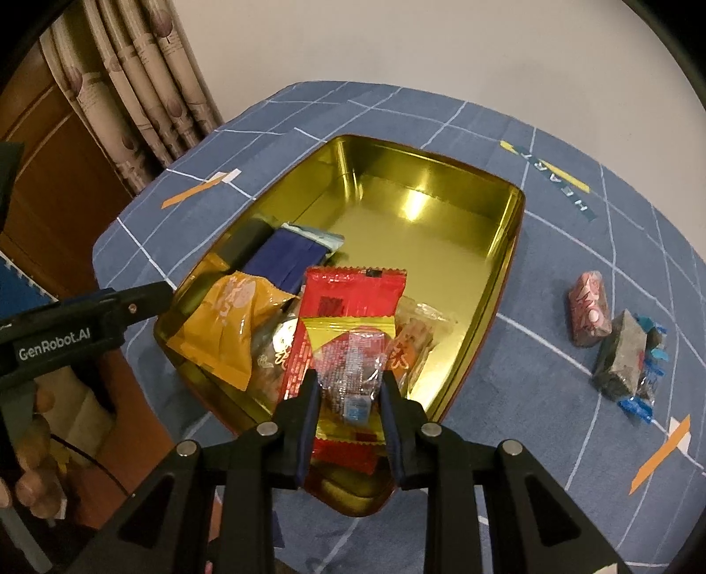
Question: Which is further into the scene, point (539, 189) or point (508, 417)?
a. point (539, 189)
b. point (508, 417)
Answer: a. point (539, 189)

Question: Which is further into the scene, point (152, 115) or point (379, 79)?
a. point (379, 79)
b. point (152, 115)
Answer: b. point (152, 115)

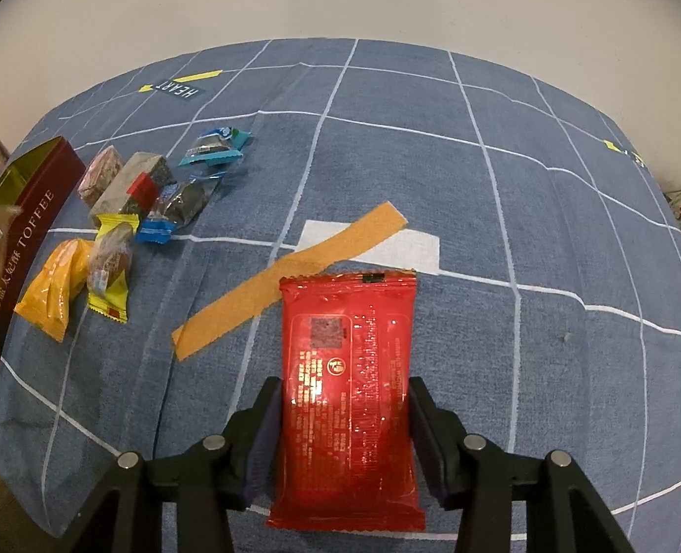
Question: Which is further into the scene, point (139, 294) or point (159, 394)?
a. point (139, 294)
b. point (159, 394)
Answer: a. point (139, 294)

Question: Which is further into the scene, point (482, 349) or point (139, 455)?
a. point (139, 455)
b. point (482, 349)
Answer: b. point (482, 349)

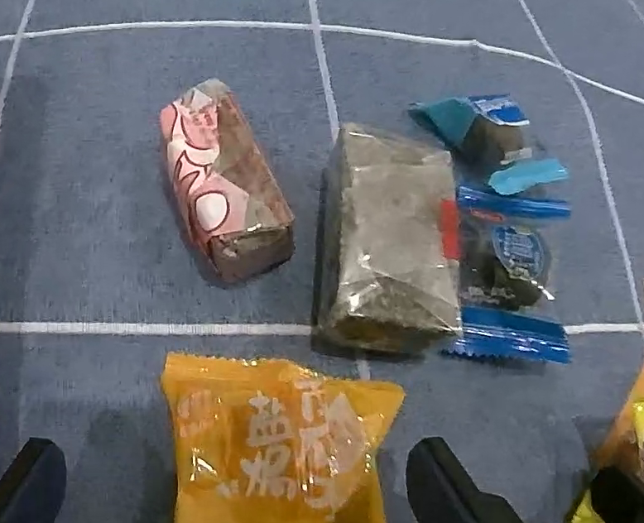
Question: Which is further into the scene, point (7, 137) or point (465, 67)?
a. point (465, 67)
b. point (7, 137)
Answer: a. point (465, 67)

Question: Which is further into the scene, point (603, 101) or point (469, 141)?
a. point (603, 101)
b. point (469, 141)
Answer: a. point (603, 101)

